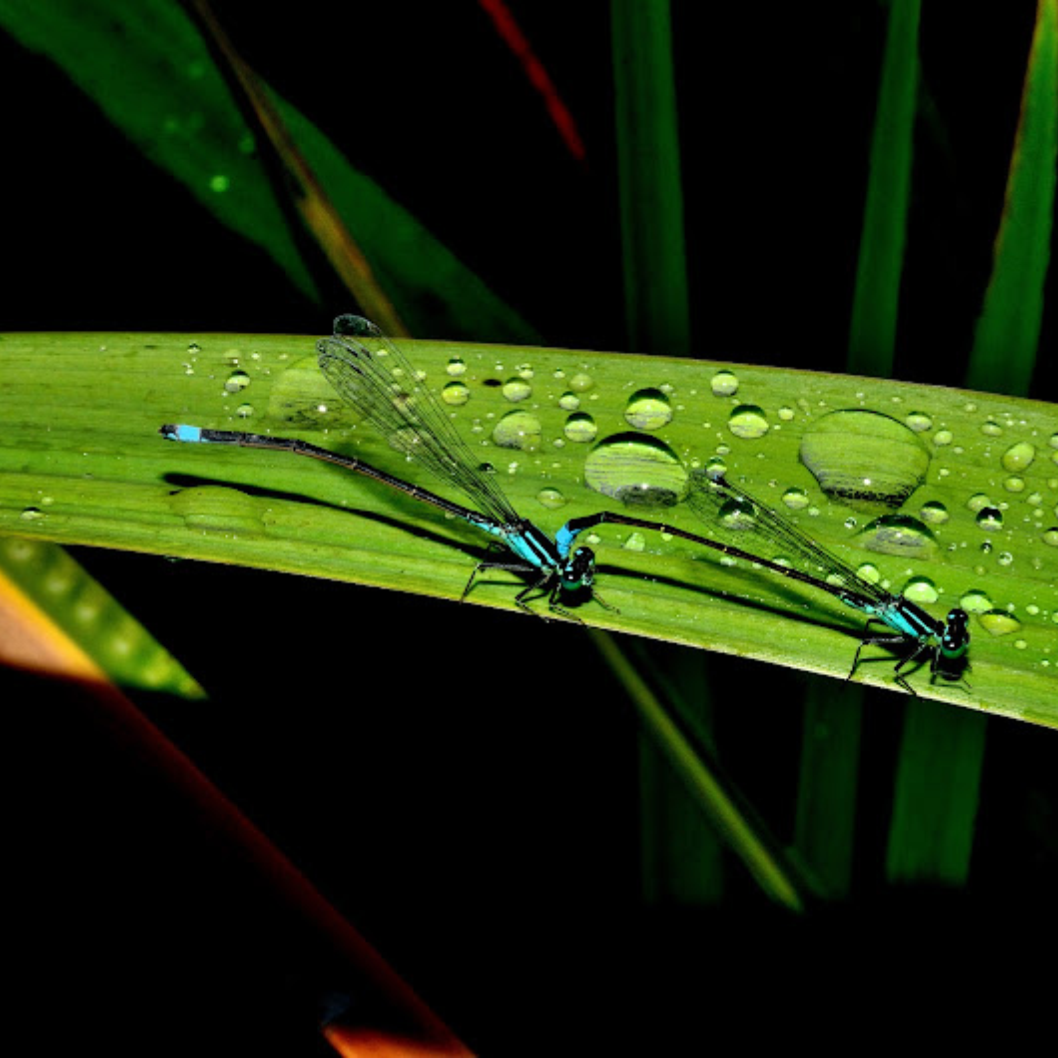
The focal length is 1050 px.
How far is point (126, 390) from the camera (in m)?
0.076
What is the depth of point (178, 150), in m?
0.095
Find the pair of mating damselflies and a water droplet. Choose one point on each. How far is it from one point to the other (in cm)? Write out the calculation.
Pair of mating damselflies: at (557, 555), depth: about 7.3 cm
Water droplet: at (865, 458), depth: about 7.3 cm
Difference in the image plane: about 2.2 cm
Depth difference = 7.3 - 7.3 = 0.0 cm
Straight-line distance = sqrt(difference in the image plane^2 + depth difference^2) = sqrt(2.2^2 + 0.0^2) = 2.2 cm
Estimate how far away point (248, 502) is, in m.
0.071
